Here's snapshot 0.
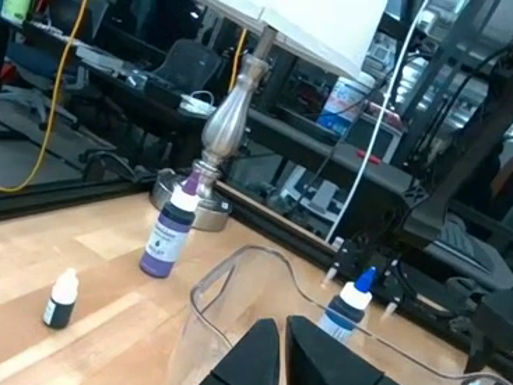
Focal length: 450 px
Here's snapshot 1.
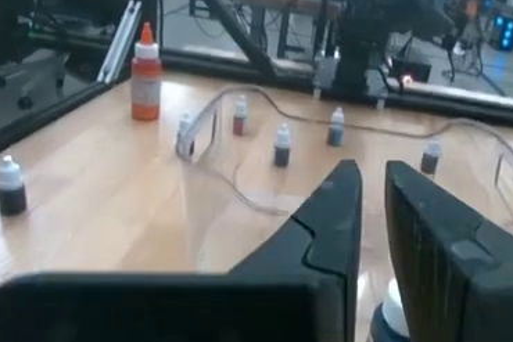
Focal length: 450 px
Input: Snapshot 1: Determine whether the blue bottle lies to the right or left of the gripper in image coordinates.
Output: right
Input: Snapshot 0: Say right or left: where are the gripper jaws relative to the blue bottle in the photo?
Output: right
